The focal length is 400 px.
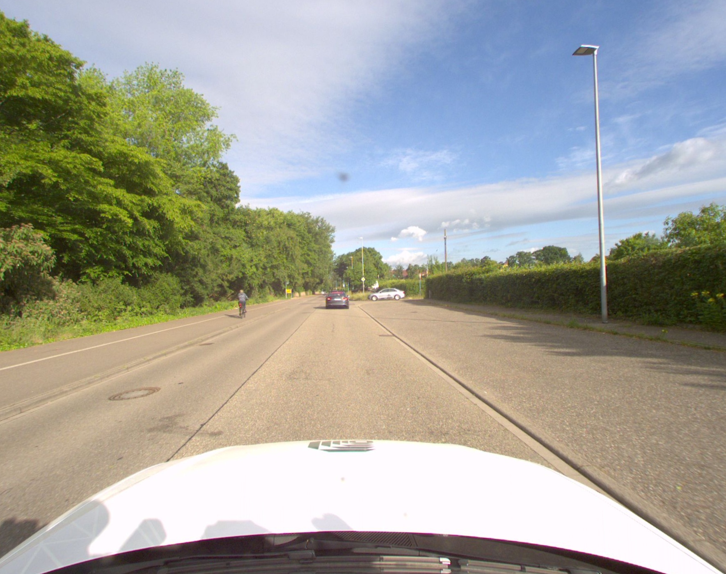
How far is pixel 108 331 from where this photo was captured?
15141 millimetres

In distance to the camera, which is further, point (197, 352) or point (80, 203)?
point (80, 203)

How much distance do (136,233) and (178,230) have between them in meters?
2.81

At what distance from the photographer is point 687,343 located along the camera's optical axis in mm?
8832

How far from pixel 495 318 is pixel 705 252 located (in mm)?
7792

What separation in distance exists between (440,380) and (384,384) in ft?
3.36

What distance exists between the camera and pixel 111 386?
7245 mm

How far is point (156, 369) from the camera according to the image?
8.67m

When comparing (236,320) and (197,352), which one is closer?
(197,352)

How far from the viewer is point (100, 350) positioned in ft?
36.0

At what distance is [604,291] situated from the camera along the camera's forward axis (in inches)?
495

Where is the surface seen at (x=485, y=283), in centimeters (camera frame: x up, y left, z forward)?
(19, -712, 2418)

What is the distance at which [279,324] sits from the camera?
19.2m

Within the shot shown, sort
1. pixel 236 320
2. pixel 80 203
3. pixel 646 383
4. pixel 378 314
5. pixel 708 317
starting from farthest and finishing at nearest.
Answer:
1. pixel 378 314
2. pixel 236 320
3. pixel 80 203
4. pixel 708 317
5. pixel 646 383

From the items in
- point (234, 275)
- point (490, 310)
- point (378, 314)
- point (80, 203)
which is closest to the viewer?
point (80, 203)

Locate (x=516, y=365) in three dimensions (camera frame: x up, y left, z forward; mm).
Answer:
(-1480, -2904, 7844)

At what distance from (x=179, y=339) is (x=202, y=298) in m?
16.7

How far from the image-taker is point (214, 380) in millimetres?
7068

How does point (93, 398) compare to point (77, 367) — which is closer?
point (93, 398)

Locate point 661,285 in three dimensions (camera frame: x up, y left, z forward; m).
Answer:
(0.03, -8.15, 11.61)

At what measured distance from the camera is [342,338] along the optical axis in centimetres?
1309

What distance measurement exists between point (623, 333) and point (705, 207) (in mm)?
5667

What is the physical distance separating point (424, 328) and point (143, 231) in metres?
15.3
